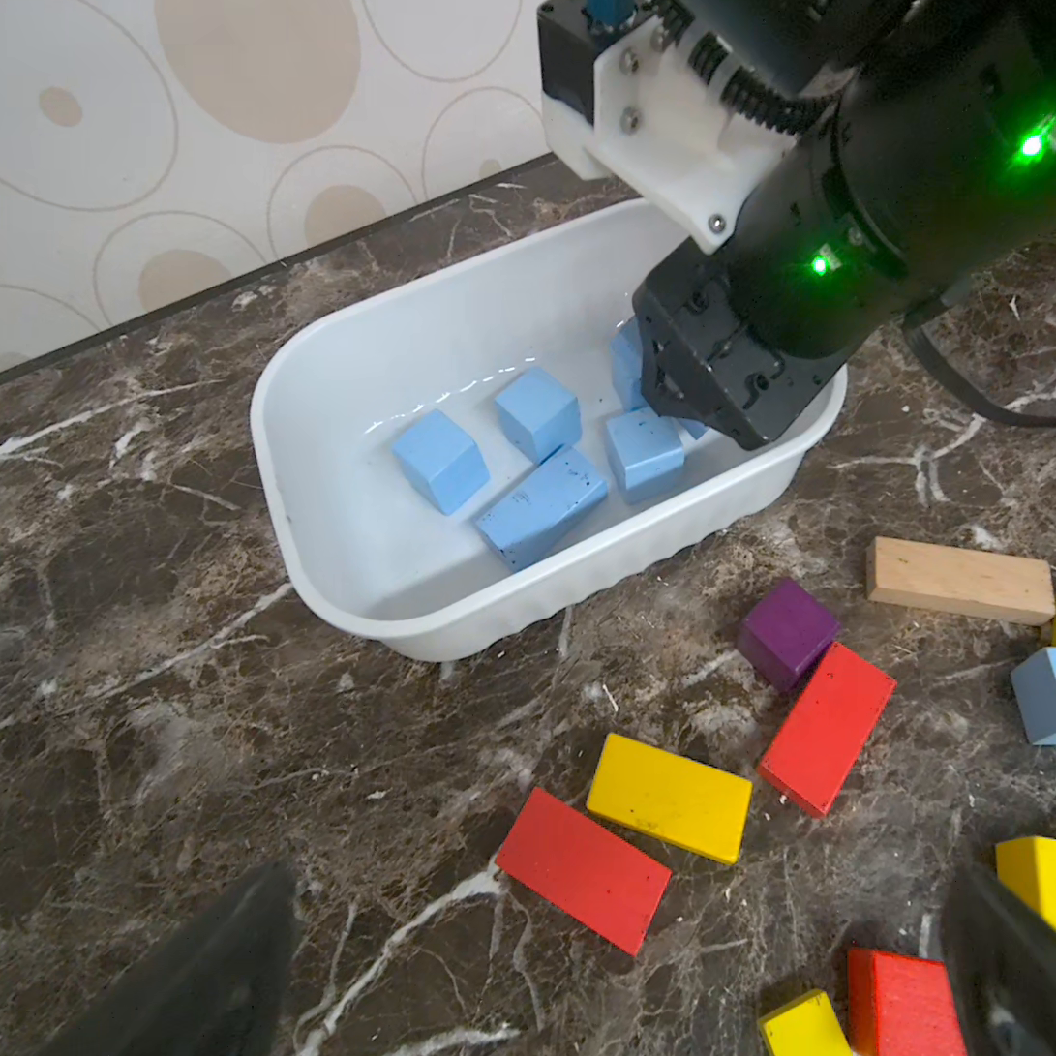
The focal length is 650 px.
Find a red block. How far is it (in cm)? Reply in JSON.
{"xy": [564, 858], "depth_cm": 24.2}
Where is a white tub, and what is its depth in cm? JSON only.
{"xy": [397, 571], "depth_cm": 31.4}
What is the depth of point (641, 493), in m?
0.323
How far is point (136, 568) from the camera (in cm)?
32.4
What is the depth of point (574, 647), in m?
0.295
